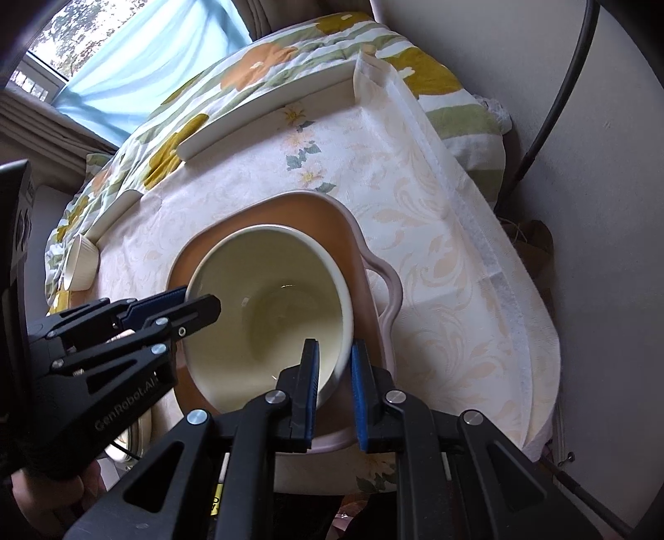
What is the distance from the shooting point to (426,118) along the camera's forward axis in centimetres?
13.5

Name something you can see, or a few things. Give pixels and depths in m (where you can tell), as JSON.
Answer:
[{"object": "plate", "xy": [291, 207], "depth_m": 0.143}, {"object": "small cream bowl", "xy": [81, 261]}]

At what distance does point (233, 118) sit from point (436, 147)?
0.782ft

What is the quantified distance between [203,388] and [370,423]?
0.109 meters

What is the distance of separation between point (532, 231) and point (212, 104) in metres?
1.033

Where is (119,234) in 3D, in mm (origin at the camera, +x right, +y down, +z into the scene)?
(-355, -83, 309)

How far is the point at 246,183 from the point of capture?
0.788 ft

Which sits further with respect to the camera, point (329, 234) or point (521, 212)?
point (521, 212)

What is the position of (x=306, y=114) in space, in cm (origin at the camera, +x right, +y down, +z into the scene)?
(-2.9, -18.8, 23.7)

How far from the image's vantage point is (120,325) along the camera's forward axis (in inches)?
4.30

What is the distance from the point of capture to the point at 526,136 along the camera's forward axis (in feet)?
1.353

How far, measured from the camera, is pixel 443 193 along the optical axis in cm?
15.7

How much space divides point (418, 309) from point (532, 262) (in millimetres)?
632

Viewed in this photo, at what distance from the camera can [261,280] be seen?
15.4 cm

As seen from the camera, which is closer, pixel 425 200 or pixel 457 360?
pixel 457 360

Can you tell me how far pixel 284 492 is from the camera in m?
0.159

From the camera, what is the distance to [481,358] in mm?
146

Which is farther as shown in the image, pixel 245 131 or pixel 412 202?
pixel 245 131
